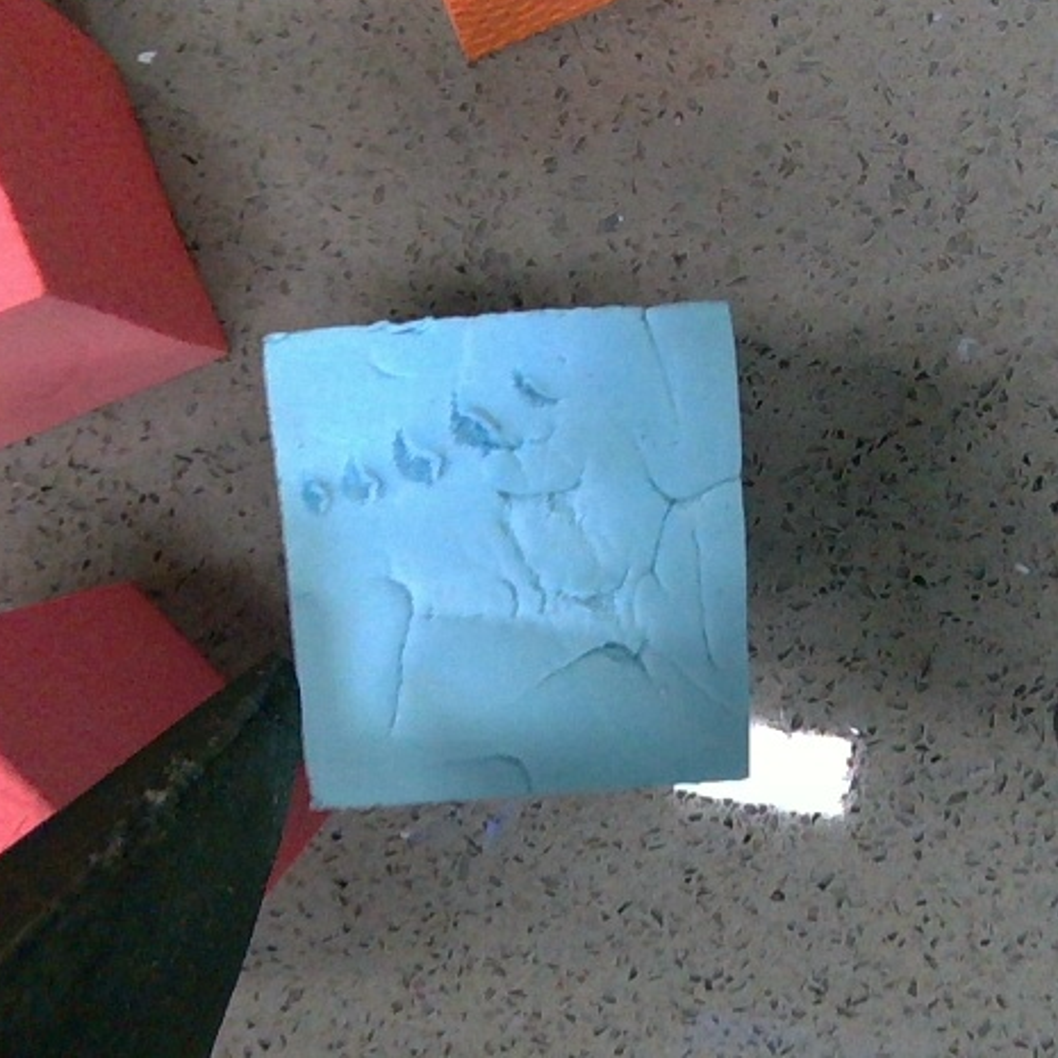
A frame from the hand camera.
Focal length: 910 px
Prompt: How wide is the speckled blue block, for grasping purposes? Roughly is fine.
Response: 5 cm.

